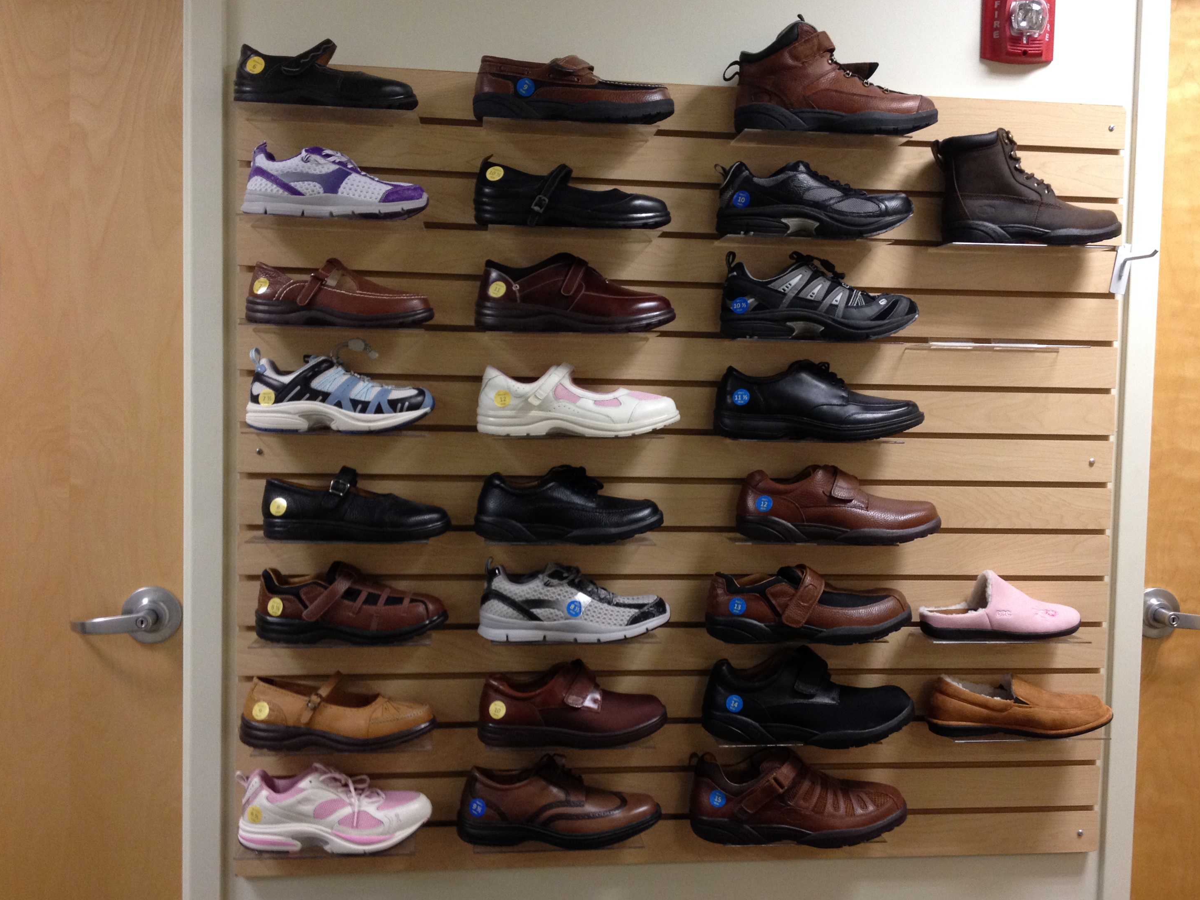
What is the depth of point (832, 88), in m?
2.00
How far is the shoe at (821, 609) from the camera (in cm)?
211.4
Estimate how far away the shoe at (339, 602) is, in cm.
202.3
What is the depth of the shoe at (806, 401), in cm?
208.6
